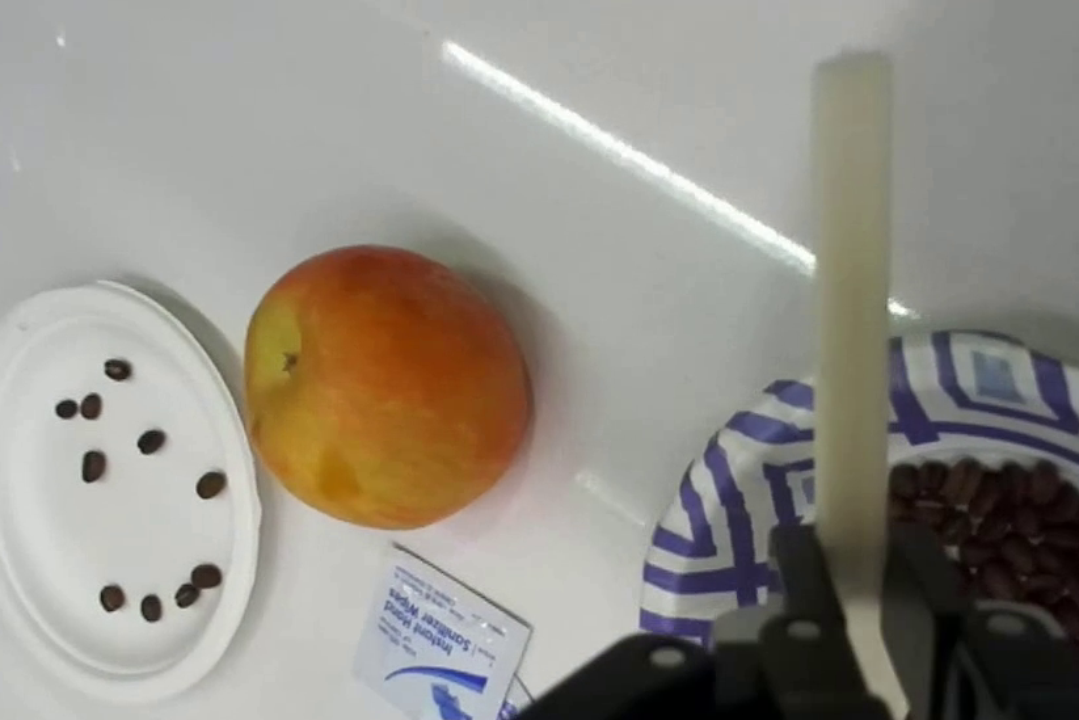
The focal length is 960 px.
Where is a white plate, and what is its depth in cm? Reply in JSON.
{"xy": [71, 535], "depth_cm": 38.0}
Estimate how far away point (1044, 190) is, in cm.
22.3
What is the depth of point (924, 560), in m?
0.151
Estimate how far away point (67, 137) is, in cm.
35.8
